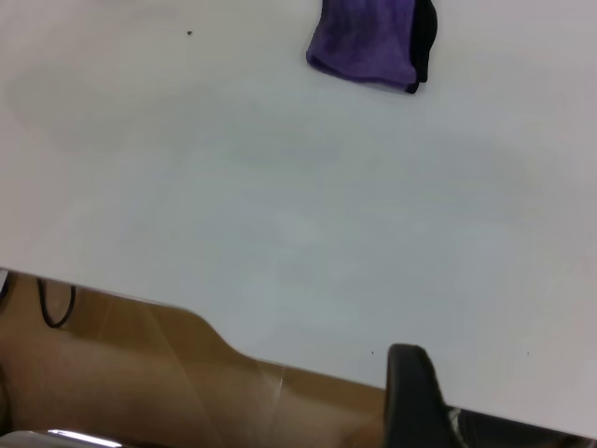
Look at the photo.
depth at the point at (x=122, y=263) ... 469 mm
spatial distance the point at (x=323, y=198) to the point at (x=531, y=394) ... 218 mm
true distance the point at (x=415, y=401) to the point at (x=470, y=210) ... 389 mm
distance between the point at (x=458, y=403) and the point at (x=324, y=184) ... 201 mm
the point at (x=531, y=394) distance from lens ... 426 mm
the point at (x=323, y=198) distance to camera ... 474 mm
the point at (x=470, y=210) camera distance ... 465 mm
